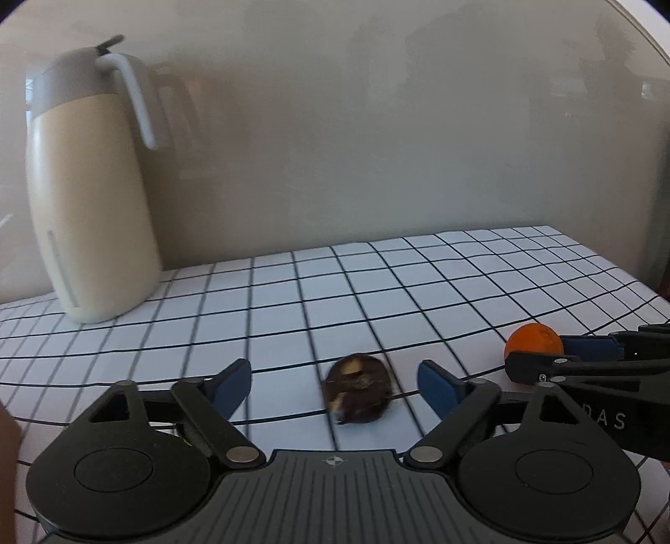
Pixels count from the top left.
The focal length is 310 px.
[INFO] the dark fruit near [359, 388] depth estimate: 155 millimetres.
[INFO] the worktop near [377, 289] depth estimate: 287 millimetres.
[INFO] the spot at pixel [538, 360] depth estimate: 143 millimetres.
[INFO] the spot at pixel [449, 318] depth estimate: 242 millimetres.
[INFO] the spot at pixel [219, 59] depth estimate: 258 millimetres.
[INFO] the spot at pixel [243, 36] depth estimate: 250 millimetres.
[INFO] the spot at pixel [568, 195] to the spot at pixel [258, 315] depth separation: 166 millimetres.
